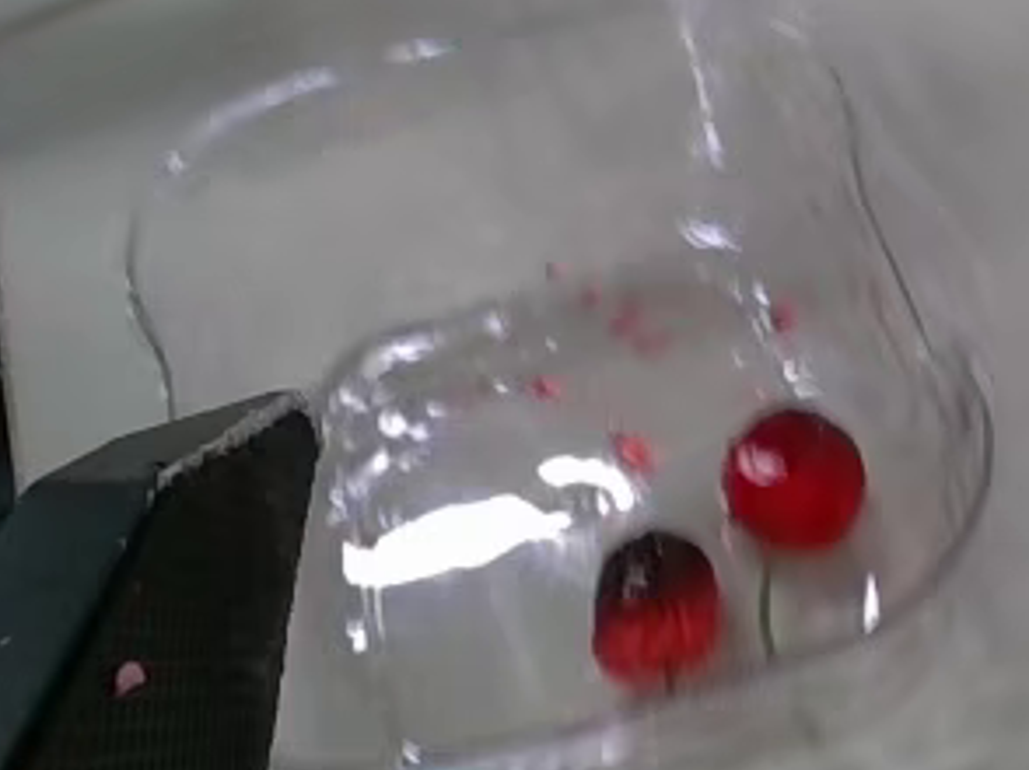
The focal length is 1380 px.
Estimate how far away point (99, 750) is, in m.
0.06
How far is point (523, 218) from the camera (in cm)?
36.1
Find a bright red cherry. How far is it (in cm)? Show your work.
Position in the image: (792, 484)
Opposite edges: (726, 481), (866, 481)
Apparent size = 866 - 726 = 140 px
True size ~ 2.9 cm
Distance = focal length * true size / apparent size = 1380 * 2.9 / 140 = 28.6 cm
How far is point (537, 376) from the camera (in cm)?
33.3
